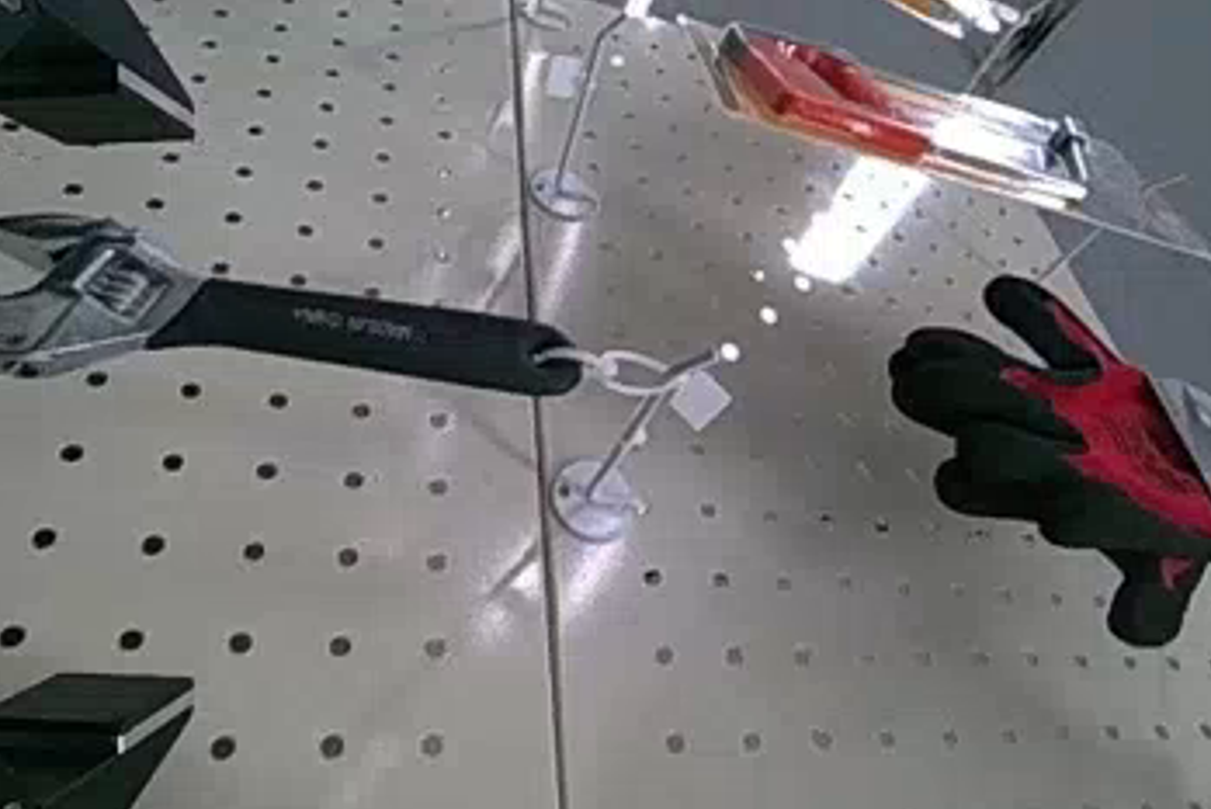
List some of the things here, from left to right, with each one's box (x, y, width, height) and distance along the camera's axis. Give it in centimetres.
- metal pegboard hook: [527, 10, 101, 212], 37.9 cm
- metal pegboard hook: [538, 344, 201, 201], 28.4 cm
- red tool in packaging: [722, 28, 211, 135], 33.0 cm

